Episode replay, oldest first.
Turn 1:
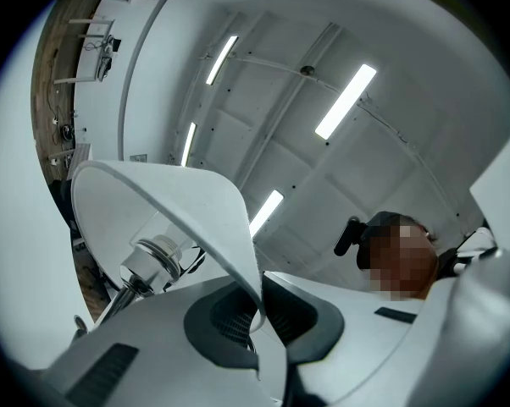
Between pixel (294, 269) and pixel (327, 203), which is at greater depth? Pixel (294, 269), I'd say.
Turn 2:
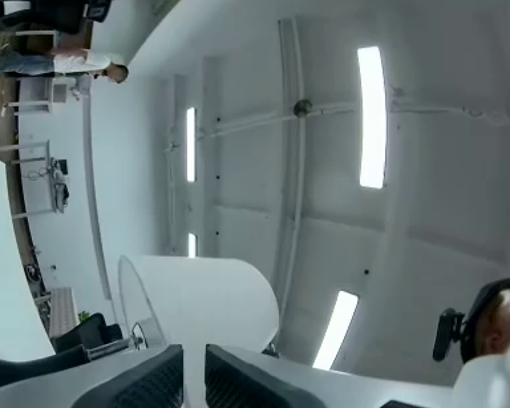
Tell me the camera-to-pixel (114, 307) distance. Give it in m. 3.16 metres.
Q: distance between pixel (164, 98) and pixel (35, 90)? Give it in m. Around 2.51 metres, point to point.
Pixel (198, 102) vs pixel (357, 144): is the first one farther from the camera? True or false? true
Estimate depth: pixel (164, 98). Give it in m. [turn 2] Looks like 3.94 metres.
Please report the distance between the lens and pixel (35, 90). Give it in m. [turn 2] Roughly 1.91 metres from the viewpoint.
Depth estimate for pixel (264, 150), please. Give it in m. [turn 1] Looks like 2.60 metres.
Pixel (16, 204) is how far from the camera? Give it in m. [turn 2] Looks like 1.65 metres.
